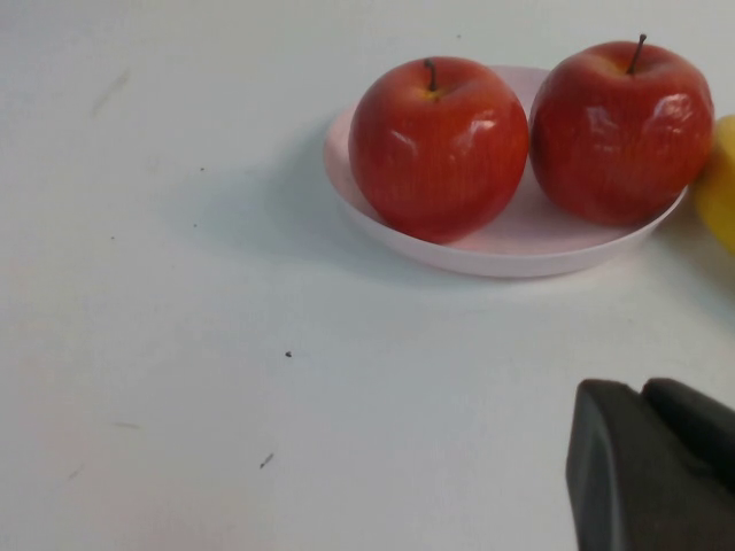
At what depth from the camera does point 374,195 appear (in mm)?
300

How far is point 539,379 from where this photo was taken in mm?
269

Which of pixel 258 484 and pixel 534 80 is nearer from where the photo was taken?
pixel 258 484

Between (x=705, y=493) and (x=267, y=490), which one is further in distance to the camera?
(x=267, y=490)

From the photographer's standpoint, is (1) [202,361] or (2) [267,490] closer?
(2) [267,490]

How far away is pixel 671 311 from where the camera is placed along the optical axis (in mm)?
291

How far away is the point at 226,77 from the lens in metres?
0.481

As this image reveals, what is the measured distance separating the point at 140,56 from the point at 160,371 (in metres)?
0.316

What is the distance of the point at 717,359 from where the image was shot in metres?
0.270

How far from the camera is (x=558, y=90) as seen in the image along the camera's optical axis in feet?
0.971

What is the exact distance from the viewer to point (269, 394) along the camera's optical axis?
27.3cm

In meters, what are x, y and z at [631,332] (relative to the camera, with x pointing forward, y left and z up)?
(0.284, -0.109, -0.019)

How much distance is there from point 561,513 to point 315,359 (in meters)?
0.111

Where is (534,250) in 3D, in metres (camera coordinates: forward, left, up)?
(0.324, -0.080, 0.016)

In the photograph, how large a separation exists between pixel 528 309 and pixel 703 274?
0.261 ft

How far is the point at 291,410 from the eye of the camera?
0.266 m

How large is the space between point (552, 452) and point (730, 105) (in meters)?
0.277

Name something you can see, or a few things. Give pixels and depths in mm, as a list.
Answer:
- pink plate (505,246): 328 mm
